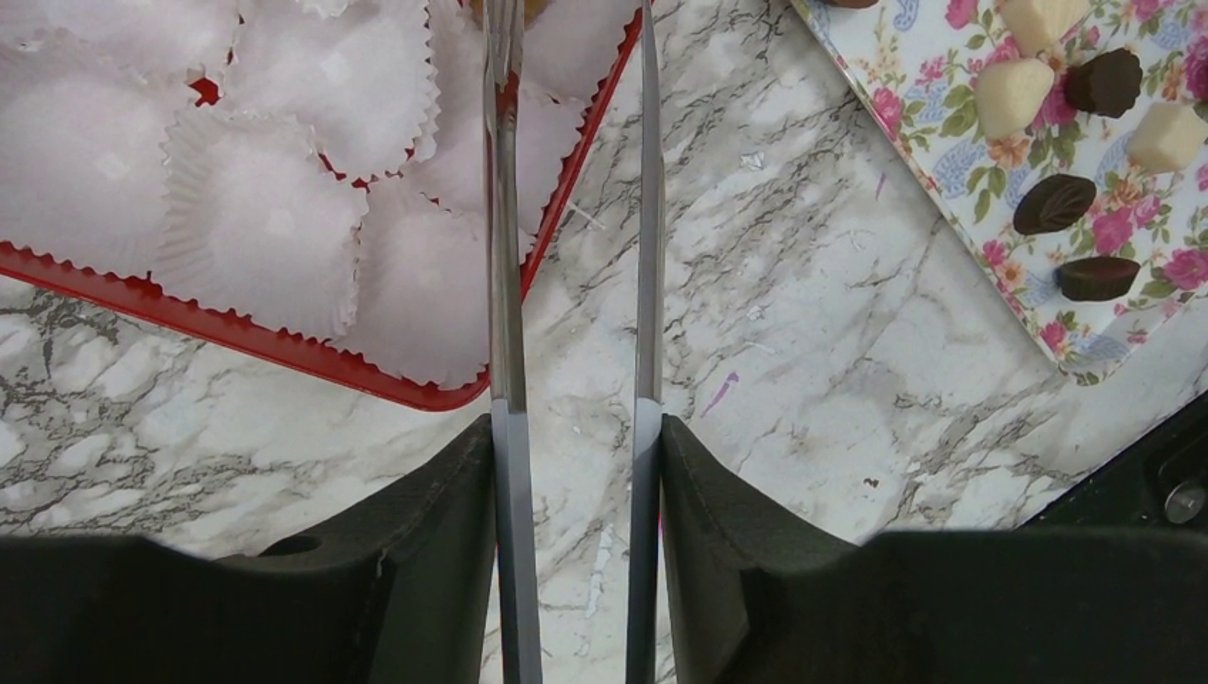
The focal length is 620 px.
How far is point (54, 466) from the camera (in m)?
0.242
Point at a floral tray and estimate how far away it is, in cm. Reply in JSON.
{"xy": [912, 70], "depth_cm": 27.1}
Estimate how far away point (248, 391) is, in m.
0.250
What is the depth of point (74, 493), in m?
0.246
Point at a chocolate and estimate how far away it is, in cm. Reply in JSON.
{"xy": [1059, 200], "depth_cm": 28.8}
